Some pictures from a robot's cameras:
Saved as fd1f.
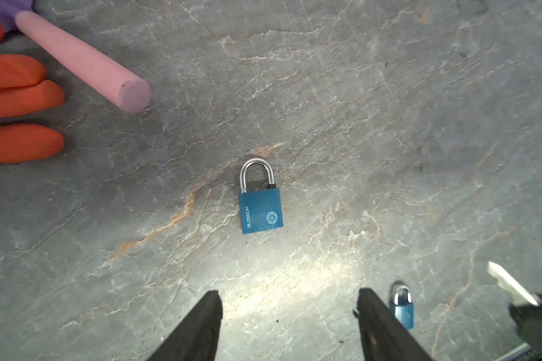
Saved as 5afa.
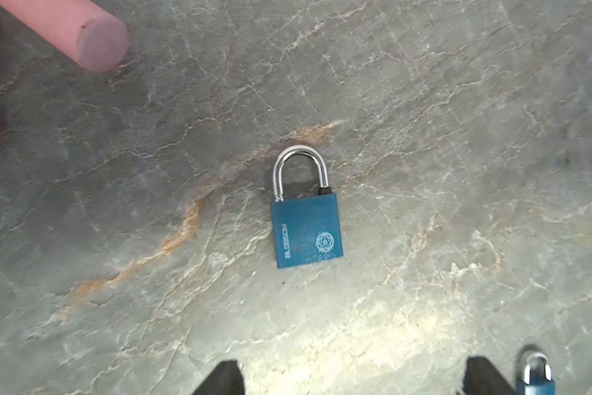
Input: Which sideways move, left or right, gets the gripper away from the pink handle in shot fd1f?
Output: right
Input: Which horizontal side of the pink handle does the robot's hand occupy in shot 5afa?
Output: right
